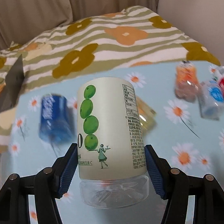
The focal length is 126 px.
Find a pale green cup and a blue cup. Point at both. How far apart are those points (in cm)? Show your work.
Pale green cup: at (111, 128), depth ≈ 9.0 cm
Blue cup: at (57, 118), depth ≈ 21.7 cm
Offset in the image plane ≈ 10.1 cm
Depth offset = 21.7 - 9.0 = 12.7 cm
Distance = √(offset in the image plane² + depth offset²) = √(10.1² + 12.7²) = 16.2 cm
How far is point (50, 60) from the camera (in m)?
0.72
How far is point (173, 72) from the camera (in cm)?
31.1
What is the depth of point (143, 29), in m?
0.77
